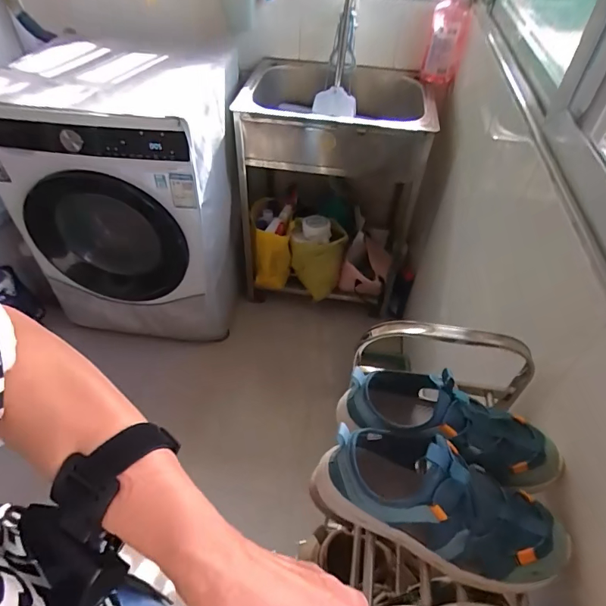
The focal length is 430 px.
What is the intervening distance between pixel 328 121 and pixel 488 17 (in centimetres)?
49.7

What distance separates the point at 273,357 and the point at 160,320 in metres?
0.43

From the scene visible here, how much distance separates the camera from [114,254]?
1.39 meters

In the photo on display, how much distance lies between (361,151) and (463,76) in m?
0.38

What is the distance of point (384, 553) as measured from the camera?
0.63 metres

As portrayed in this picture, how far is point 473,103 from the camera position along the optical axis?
1307 millimetres

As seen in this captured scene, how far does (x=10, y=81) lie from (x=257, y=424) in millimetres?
1247

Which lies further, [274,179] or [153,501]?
[274,179]

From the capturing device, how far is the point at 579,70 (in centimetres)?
59.3

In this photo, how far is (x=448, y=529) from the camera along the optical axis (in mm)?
420

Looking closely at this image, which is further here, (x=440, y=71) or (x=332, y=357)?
(x=332, y=357)

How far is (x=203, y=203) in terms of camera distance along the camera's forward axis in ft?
3.98

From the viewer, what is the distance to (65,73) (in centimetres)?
113.8

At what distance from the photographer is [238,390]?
157.6 centimetres

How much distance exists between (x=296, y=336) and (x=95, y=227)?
79.2 cm

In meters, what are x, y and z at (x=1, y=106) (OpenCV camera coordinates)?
(-0.729, -0.475, 1.033)

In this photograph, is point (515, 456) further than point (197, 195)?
No

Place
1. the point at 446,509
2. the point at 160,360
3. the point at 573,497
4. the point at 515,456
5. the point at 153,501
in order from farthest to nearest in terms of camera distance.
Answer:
the point at 160,360, the point at 573,497, the point at 515,456, the point at 446,509, the point at 153,501

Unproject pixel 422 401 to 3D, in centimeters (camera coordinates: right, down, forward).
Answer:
(15.3, 12.7, 54.8)

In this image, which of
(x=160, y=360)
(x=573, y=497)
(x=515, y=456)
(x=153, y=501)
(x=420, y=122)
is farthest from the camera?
(x=160, y=360)

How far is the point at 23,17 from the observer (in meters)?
1.32

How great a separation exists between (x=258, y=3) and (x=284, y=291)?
0.94 metres

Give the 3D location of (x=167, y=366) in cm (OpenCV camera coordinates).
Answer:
(-50.3, 23.5, 158.7)
